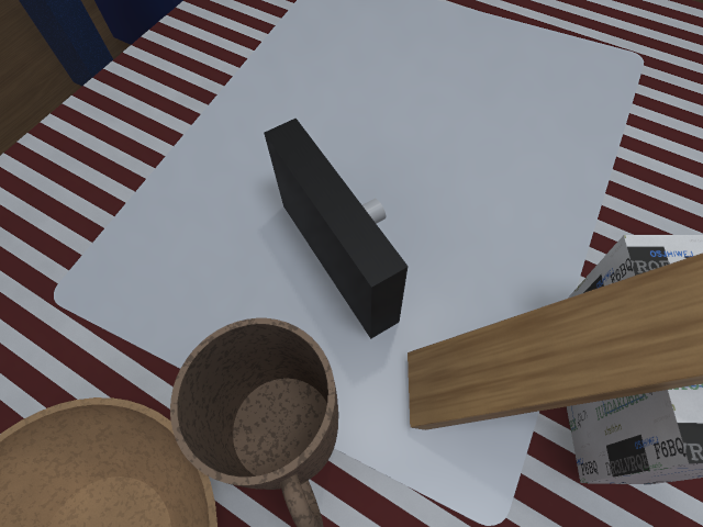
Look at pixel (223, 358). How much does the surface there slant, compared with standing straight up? about 1 deg
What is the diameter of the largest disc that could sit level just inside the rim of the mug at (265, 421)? about 3.1in
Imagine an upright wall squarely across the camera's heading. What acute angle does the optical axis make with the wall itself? about 28 deg
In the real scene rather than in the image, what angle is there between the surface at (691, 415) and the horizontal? about 0 deg
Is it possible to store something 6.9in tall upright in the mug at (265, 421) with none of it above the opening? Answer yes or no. no
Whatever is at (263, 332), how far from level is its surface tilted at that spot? about 89 deg
